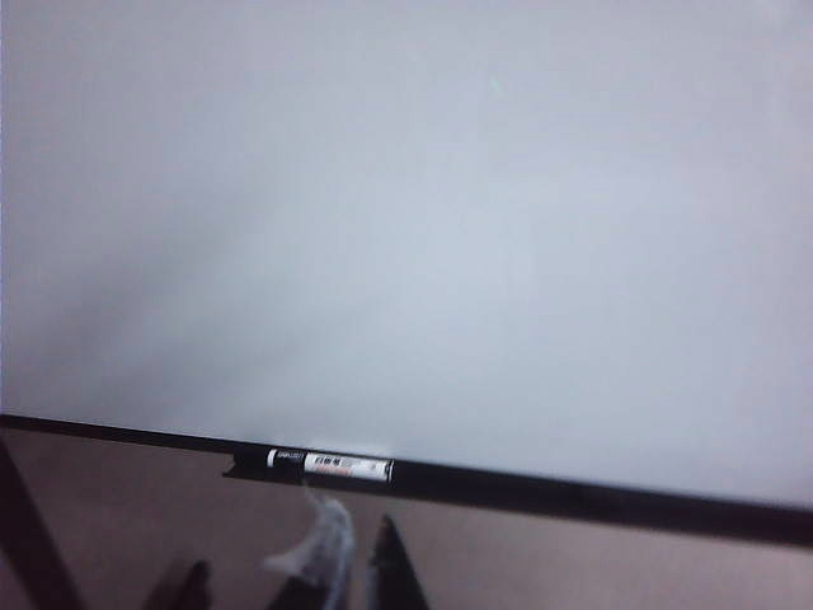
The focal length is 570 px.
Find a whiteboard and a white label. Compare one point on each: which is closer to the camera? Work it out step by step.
Whiteboard: pixel (492, 235), depth ≈ 39.2 cm
White label: pixel (318, 463), depth ≈ 48.3 cm
Compare the depths: 39.2 < 48.3
Answer: whiteboard
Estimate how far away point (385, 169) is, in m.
0.388
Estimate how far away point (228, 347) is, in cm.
47.7
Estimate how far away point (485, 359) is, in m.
0.436
